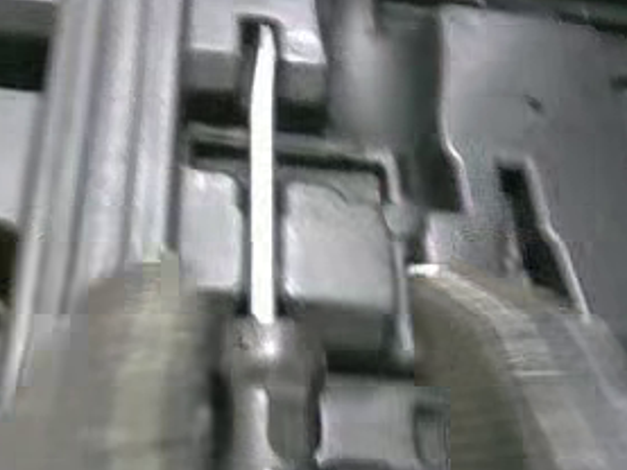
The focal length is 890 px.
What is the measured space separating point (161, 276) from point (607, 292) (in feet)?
0.338

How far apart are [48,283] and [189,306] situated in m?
0.057

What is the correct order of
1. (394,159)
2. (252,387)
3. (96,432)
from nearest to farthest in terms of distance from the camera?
(96,432) < (252,387) < (394,159)

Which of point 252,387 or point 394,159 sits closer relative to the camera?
point 252,387

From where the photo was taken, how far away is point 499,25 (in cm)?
21.4

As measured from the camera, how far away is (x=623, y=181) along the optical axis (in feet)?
0.631

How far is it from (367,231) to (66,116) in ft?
0.191

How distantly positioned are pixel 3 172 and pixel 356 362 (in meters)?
0.070

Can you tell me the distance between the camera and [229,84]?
186mm

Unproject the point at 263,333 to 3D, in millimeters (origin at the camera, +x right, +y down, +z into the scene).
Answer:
(-8, 16, 146)

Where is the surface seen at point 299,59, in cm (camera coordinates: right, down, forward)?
(-0.3, -3.6, 19.2)

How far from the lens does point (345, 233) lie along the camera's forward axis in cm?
16.6

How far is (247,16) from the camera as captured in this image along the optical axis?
19.5 centimetres

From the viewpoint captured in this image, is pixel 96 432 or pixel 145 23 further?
pixel 145 23

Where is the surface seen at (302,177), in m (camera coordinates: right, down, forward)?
(-0.003, -0.012, 0.192)

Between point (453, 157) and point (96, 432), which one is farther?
point (453, 157)

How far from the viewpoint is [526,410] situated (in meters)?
0.069

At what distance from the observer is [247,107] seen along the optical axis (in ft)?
0.617

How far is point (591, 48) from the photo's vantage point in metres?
0.218

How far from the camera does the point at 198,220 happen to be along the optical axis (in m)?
0.160

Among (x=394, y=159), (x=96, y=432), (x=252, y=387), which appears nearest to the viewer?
(x=96, y=432)

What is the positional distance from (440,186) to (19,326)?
0.298 ft

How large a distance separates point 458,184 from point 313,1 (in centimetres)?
5.6
